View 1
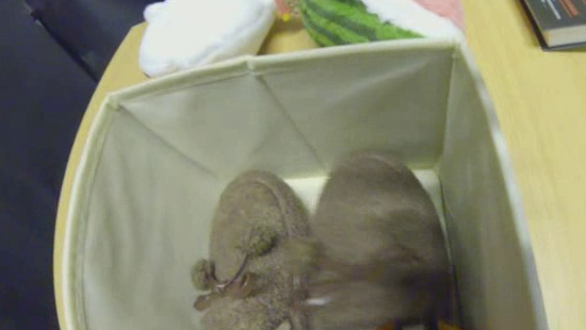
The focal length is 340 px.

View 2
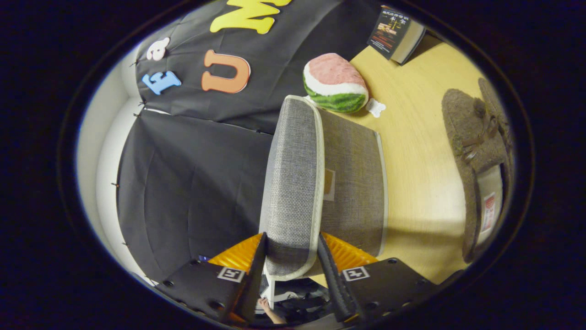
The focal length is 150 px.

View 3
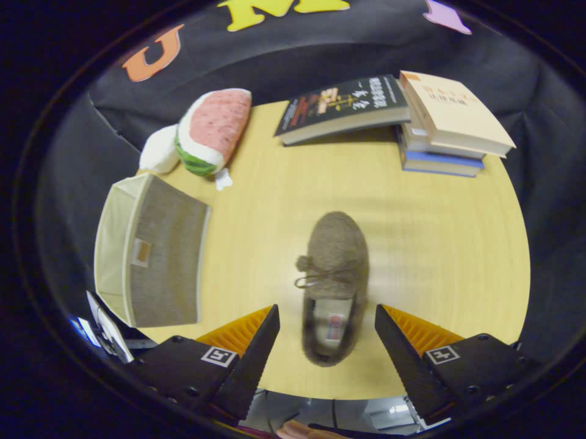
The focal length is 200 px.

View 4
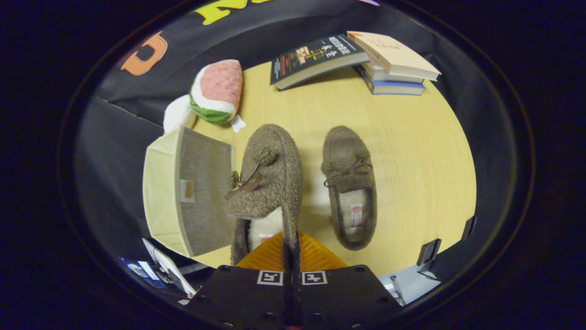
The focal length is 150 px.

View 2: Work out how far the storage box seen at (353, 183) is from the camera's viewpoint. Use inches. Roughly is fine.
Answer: 7
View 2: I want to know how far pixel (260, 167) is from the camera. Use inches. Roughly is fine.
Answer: 40
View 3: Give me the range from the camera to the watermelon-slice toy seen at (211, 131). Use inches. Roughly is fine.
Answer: 14
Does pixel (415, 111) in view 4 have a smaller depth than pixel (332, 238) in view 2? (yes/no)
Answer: no
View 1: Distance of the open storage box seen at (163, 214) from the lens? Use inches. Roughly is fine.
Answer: 9
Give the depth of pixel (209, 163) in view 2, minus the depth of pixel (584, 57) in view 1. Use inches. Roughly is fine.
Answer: 24
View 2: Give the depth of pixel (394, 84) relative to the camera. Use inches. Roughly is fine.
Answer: 9
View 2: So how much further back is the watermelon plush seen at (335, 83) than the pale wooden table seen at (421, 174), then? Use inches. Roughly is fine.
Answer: 4
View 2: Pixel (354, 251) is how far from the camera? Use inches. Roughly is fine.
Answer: 4
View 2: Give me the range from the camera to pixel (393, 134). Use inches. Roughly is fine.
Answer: 9
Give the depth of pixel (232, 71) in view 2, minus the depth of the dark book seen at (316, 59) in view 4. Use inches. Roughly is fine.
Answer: 11
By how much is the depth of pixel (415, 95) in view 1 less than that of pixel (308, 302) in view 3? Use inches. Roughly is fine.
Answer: 4
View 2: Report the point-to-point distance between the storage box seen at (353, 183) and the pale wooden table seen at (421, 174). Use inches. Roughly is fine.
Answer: 5
